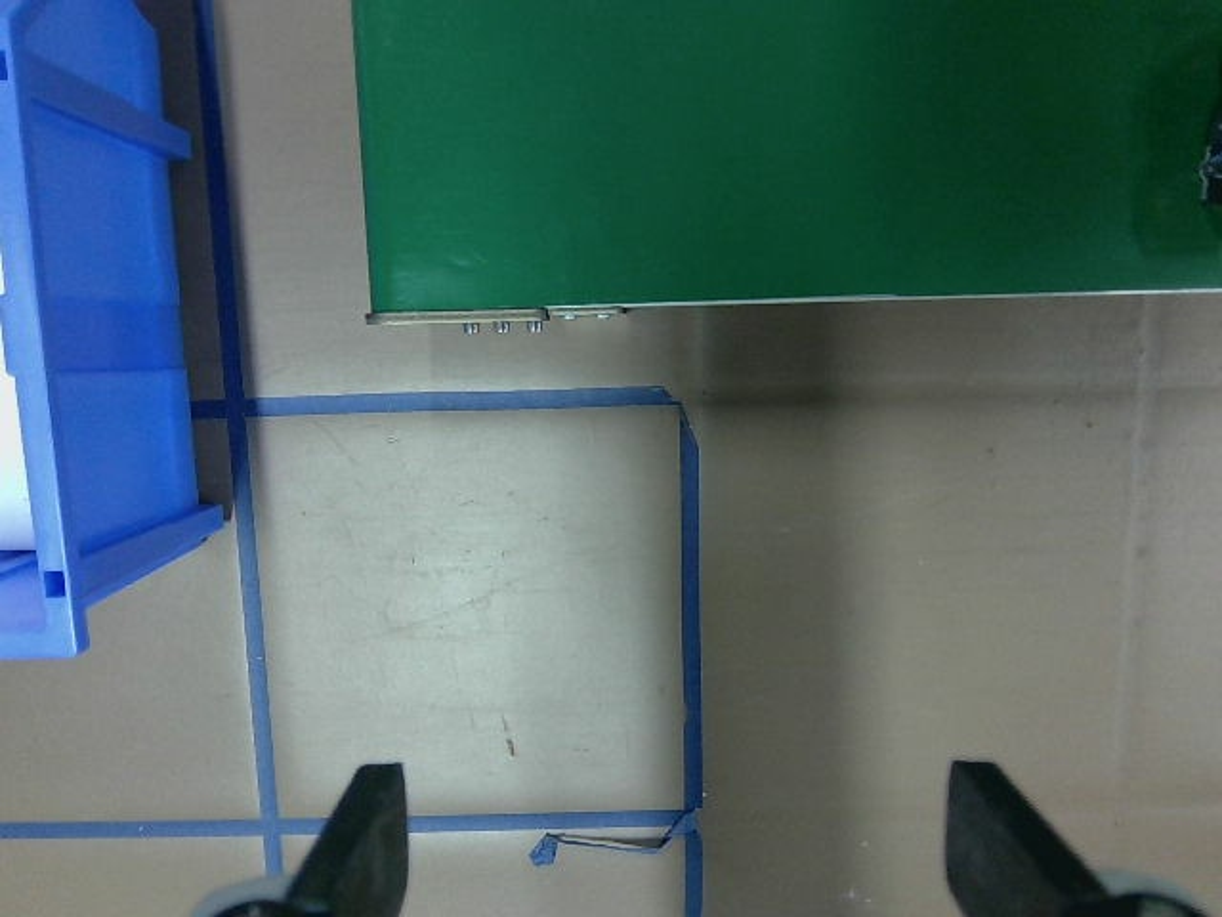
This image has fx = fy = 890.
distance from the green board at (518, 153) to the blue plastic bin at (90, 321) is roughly 7.7 inches
